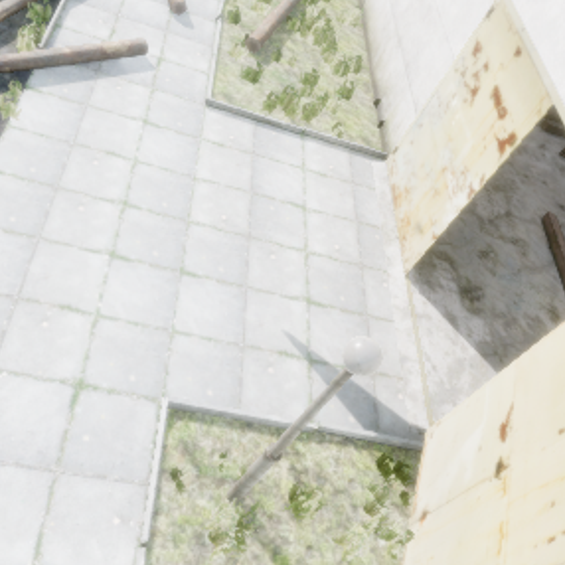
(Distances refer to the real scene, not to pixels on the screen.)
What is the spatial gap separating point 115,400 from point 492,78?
7072mm

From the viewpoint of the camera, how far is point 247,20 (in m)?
13.9

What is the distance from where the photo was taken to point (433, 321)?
10.4 meters

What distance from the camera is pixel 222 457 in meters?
7.74

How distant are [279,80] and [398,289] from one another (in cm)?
538

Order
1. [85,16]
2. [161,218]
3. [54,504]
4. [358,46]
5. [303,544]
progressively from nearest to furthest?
[54,504] → [303,544] → [161,218] → [85,16] → [358,46]

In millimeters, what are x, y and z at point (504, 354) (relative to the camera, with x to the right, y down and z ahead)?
(3640, 1115, 10590)

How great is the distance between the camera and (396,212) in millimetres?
11593

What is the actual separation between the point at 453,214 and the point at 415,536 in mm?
4531

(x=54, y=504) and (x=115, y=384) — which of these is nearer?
(x=54, y=504)

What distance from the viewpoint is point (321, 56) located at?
14183 mm

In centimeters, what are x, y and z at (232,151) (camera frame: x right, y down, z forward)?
(-91, -240, 1114)

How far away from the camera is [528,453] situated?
6.42 m

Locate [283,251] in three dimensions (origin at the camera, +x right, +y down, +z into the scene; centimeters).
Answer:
(1, -55, 1020)

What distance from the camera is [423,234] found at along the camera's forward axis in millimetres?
10435

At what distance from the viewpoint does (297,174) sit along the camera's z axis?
11.4m

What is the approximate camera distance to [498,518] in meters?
6.39

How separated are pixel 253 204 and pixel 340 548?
5.31 m

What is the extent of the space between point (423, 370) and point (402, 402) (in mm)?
654

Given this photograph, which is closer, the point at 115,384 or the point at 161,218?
the point at 115,384

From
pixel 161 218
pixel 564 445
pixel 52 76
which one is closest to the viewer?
pixel 564 445

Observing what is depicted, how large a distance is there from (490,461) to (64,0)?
35.3ft

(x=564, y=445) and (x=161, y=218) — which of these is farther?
(x=161, y=218)
